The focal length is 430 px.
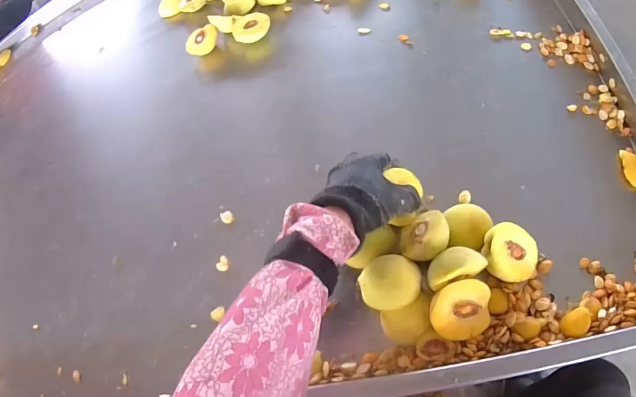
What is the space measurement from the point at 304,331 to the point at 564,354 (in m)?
0.24

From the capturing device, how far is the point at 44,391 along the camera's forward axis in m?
0.51

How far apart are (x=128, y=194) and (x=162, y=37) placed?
0.36m

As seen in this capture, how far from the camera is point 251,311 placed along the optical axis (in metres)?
0.30

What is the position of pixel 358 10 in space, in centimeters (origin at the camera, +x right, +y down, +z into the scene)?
(5.7, -31.6, 65.5)

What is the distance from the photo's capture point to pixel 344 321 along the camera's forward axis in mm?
466

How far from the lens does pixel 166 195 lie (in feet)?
1.89

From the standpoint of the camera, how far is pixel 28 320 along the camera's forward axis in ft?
1.86

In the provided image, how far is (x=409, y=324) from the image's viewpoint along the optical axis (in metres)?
0.40

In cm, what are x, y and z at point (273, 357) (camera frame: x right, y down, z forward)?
(-3.3, 11.0, 28.3)

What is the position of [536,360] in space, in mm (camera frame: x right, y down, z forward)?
(201, 143, 332)

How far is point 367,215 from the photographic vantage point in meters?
0.37

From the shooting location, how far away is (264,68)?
2.097 feet

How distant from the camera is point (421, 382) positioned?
357 mm
